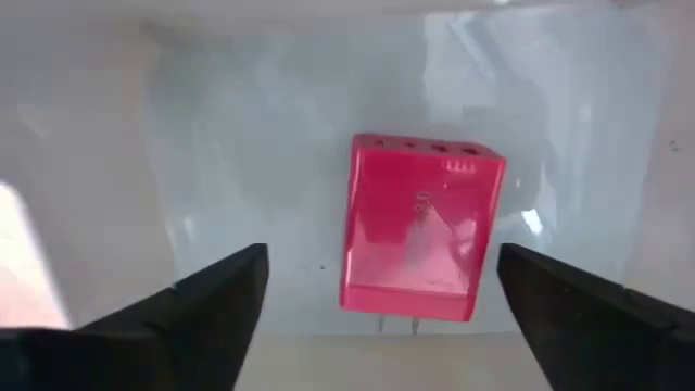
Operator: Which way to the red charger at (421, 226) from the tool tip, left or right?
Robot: right
